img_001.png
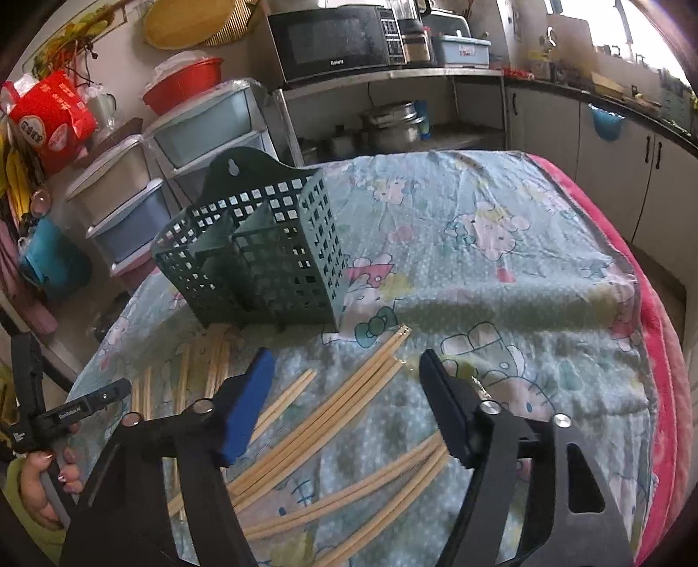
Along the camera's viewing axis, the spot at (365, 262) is 11.5in out.
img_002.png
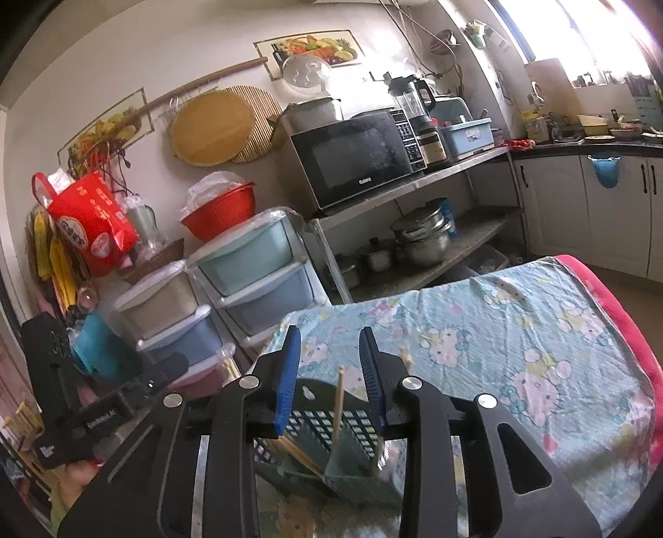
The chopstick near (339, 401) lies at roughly 7.7in from the camera.
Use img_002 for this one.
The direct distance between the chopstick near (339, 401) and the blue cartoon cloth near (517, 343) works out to 11.8in.
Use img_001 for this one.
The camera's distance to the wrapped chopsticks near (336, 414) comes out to 7.0in.
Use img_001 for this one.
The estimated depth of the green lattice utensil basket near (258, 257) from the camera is 7.8in.
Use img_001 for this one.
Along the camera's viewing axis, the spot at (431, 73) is 29.1in out.
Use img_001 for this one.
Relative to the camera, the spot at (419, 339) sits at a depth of 8.1in.
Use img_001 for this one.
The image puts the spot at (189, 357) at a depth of 9.8in.
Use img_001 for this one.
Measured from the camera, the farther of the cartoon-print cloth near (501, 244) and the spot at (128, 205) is the spot at (128, 205).
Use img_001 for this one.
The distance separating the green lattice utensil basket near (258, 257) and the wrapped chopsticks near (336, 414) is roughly 5.1in.
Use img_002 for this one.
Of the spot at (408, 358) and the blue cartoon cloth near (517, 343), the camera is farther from the spot at (408, 358).
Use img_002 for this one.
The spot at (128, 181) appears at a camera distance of 31.6in.
